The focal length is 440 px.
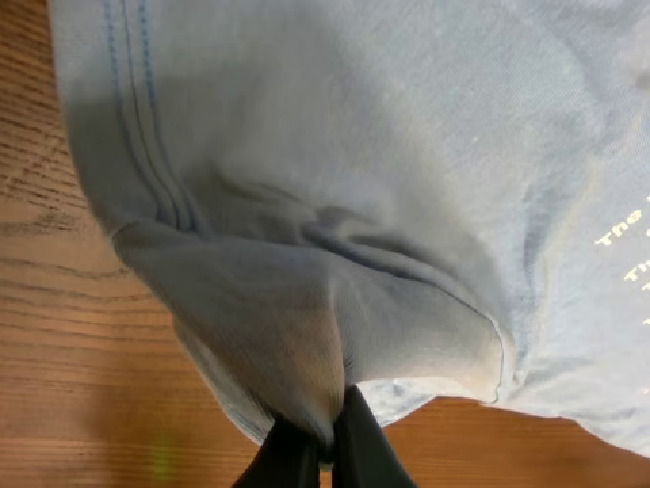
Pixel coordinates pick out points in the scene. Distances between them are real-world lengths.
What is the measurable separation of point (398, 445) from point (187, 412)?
139 mm

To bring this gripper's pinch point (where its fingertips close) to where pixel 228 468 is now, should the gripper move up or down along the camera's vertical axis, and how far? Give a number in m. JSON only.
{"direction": "down", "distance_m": 0.091}

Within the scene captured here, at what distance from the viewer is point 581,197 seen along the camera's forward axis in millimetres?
178

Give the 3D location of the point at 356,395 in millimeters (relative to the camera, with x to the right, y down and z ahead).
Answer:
(6, 29, 84)

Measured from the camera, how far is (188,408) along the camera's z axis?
0.204m

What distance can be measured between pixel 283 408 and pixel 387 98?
9.6 cm

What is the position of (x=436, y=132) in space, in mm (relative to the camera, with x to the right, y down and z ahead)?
(37, -37, 146)

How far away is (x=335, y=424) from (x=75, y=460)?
19.5 cm

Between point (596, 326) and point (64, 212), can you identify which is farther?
point (596, 326)

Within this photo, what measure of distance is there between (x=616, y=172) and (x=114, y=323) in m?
0.205

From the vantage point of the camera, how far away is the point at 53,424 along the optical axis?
0.623 feet

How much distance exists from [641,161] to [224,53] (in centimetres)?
16.6

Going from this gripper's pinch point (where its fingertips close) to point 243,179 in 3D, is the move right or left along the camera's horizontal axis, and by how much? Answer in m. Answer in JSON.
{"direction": "left", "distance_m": 0.026}

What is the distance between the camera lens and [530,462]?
34.1cm

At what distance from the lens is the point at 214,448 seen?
9.00 inches

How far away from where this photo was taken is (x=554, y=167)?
0.545ft

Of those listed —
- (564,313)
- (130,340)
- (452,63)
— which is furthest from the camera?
(564,313)

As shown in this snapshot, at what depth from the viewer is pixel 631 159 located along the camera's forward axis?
6.80 inches

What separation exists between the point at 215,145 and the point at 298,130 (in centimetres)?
2.5

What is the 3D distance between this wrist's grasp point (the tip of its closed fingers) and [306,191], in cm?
7.4

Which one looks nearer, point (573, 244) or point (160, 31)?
point (160, 31)

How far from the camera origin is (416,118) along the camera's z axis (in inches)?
5.55

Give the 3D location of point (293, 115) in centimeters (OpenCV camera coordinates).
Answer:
(-0.9, -3.8, 13.1)

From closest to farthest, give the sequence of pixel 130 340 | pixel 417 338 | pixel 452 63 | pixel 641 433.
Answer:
pixel 452 63
pixel 130 340
pixel 417 338
pixel 641 433

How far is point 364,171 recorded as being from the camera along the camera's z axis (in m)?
0.149

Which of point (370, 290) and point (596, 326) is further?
point (596, 326)

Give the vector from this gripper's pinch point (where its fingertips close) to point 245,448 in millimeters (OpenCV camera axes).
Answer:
(-43, 76, 141)
